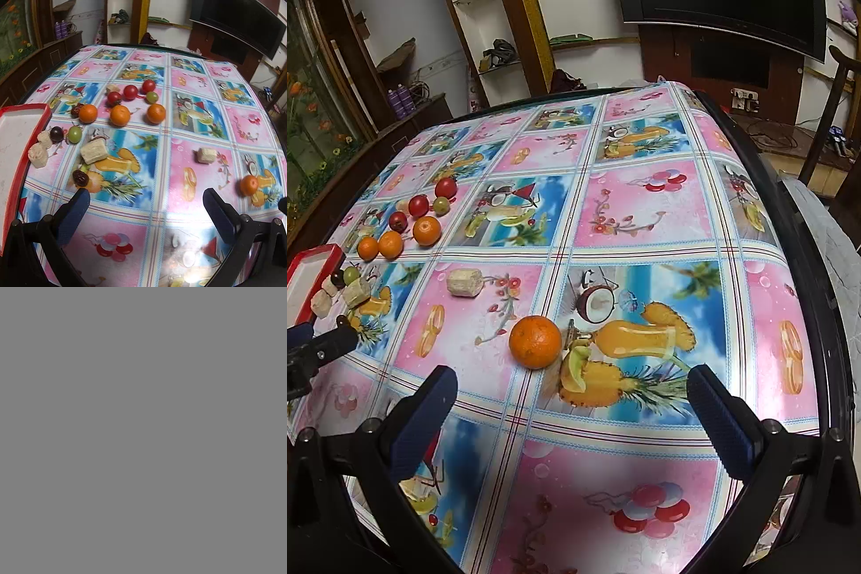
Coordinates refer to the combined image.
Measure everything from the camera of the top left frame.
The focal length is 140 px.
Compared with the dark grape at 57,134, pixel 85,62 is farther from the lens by 18.2 centimetres.
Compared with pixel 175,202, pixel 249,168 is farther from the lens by 3.5 centimetres.
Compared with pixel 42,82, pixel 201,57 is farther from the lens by 18.7 centimetres.
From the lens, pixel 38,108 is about 21.9 centimetres away.
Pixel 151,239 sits 13.5 centimetres from the camera.
